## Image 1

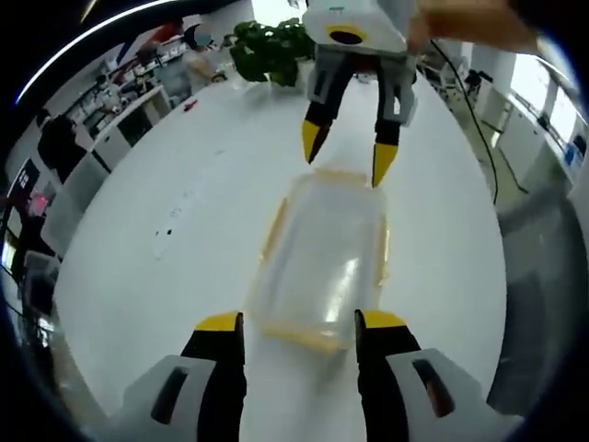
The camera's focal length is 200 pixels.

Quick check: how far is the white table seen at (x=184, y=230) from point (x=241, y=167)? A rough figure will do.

Approximately 0.16 meters.

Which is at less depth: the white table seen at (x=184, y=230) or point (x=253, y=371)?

Point (x=253, y=371).

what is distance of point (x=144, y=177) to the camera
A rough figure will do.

Approximately 0.42 meters.

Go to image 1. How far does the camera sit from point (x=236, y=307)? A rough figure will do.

Approximately 0.22 meters.

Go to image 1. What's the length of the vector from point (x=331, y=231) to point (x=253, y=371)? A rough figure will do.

Approximately 0.21 meters.

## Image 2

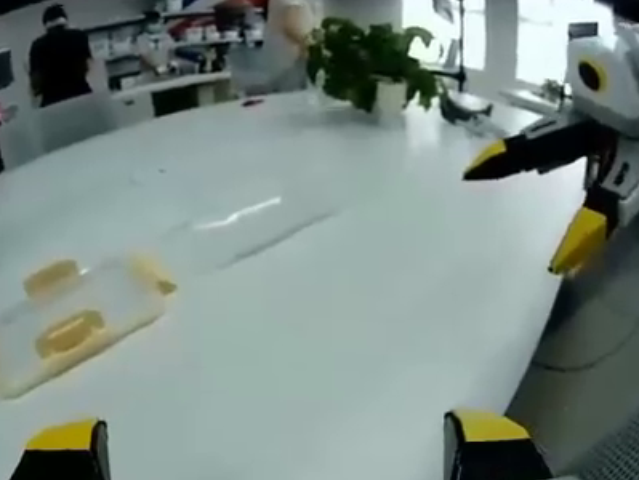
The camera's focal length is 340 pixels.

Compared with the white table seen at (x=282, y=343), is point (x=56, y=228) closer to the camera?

No.

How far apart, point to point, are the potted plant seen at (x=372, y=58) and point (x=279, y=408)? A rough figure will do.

Approximately 0.80 meters.

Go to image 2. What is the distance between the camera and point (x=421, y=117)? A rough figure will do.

Approximately 0.98 meters.

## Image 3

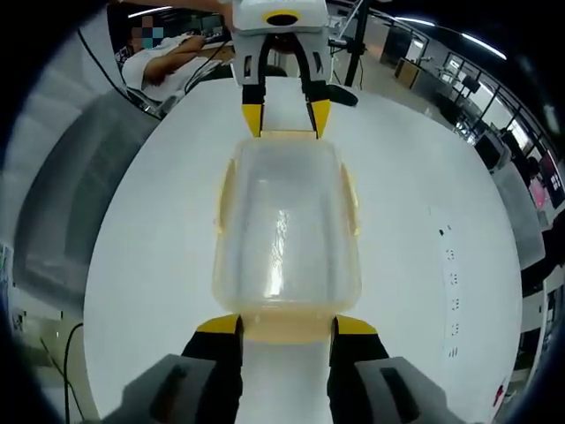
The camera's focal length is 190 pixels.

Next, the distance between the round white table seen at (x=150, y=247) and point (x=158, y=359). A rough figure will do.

Approximately 0.15 meters.

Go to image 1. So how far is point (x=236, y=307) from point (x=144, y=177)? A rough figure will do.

Approximately 0.48 meters.

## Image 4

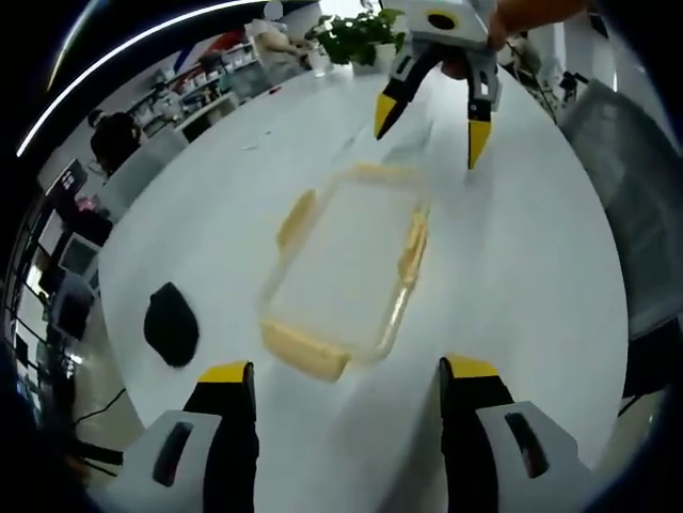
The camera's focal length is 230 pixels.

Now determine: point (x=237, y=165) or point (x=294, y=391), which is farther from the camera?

Point (x=237, y=165).

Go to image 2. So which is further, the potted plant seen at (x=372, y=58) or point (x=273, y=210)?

The potted plant seen at (x=372, y=58).

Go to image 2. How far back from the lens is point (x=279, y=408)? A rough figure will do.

Approximately 0.19 meters.

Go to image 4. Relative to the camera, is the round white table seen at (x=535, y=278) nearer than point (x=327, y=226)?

Yes.

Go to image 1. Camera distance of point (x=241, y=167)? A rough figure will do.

Approximately 0.36 meters.

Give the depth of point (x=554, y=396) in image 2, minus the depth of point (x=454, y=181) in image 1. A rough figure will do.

-0.10 meters.

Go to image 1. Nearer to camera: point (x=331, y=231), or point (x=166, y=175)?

Point (x=331, y=231).

